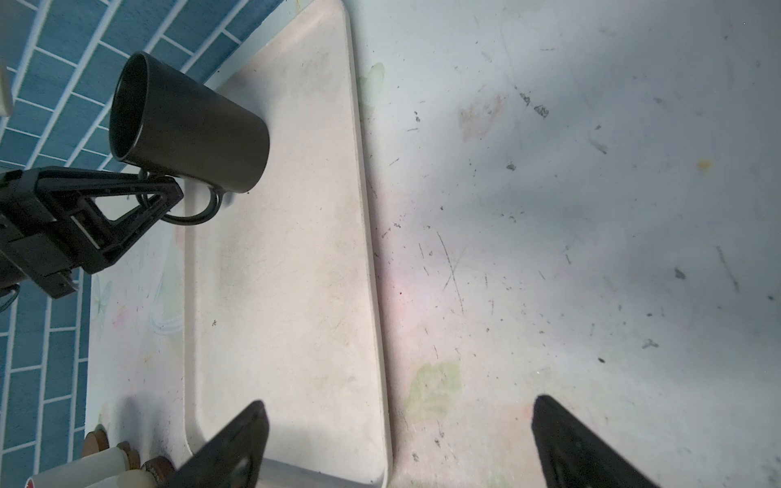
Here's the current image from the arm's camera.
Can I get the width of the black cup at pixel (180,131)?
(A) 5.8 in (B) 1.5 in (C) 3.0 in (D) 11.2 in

C

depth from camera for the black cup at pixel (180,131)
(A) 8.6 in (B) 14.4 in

A

